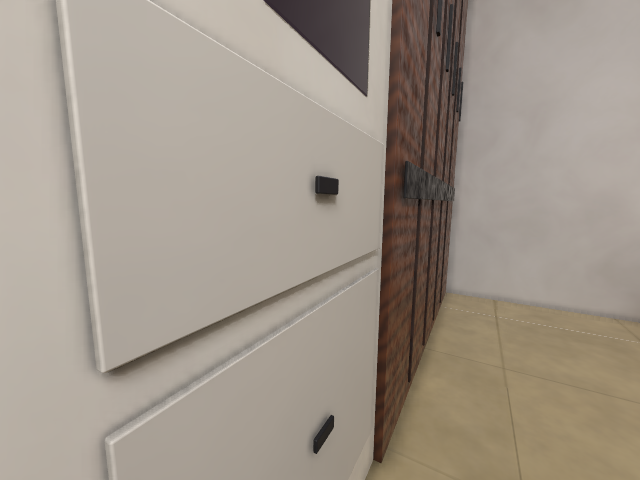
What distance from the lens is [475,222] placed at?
1.760 m

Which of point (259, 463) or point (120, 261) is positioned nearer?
point (120, 261)

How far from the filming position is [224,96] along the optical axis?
0.198 metres

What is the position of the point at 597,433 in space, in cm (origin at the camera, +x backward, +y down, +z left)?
(-74.3, 52.1, -74.7)

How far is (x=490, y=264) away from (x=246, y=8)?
76.12 inches

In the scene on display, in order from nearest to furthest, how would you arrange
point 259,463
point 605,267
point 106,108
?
point 106,108
point 259,463
point 605,267

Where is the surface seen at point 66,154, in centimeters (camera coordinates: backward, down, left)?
(-13.1, -4.1, 12.1)

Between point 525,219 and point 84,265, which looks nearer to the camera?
point 84,265

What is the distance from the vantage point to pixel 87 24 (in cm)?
12.8

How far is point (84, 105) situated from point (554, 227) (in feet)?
6.687

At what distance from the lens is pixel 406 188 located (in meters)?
0.598

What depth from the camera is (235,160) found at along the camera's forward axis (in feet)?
0.692

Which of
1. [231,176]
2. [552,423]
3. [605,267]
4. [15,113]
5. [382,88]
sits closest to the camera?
[15,113]

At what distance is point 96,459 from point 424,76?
896 mm

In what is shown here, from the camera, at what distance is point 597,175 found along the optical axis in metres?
1.456

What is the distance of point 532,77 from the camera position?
1540mm

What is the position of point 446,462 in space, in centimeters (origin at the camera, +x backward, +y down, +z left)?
(-65.6, 52.9, -30.1)

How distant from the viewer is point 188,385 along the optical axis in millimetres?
198

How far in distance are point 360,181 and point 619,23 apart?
194.3cm

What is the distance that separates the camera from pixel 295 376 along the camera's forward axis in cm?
31.0

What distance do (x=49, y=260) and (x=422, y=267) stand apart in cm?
95.1

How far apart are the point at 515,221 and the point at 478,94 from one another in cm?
80.0

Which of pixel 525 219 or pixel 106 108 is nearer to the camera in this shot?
pixel 106 108
